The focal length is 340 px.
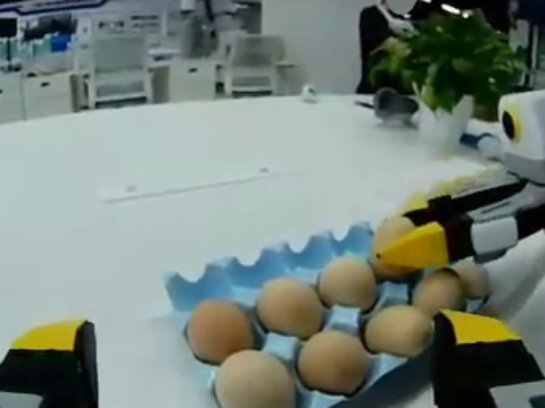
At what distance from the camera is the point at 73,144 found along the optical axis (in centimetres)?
59.5

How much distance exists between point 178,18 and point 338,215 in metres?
6.577

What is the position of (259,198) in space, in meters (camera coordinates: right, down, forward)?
(-0.017, -0.007, 0.435)

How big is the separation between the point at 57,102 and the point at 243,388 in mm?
2486

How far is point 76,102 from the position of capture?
2135mm

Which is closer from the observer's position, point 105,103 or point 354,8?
point 105,103

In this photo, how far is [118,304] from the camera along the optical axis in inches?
9.70

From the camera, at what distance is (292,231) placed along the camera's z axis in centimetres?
36.7

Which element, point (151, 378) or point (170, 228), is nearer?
point (151, 378)

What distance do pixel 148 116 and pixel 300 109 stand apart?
1.459ft

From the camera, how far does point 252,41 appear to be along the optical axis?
251.0cm

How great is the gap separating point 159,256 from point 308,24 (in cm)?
316.7

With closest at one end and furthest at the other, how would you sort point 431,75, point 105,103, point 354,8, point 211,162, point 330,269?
point 330,269
point 211,162
point 431,75
point 105,103
point 354,8

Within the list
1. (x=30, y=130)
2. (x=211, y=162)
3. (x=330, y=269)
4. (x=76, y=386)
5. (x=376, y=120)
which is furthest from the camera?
(x=376, y=120)

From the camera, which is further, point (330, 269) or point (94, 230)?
point (94, 230)

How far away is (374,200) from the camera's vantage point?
44.5 centimetres

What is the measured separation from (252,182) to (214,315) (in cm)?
30.6

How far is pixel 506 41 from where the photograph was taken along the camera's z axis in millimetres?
588

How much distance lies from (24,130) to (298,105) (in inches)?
32.34

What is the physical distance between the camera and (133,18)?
5300mm

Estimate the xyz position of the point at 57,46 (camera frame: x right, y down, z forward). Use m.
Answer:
(-2.095, -1.477, 2.519)

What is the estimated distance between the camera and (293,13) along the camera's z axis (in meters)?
3.033

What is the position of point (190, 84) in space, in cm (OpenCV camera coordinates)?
(-63.9, -92.8, 246.4)
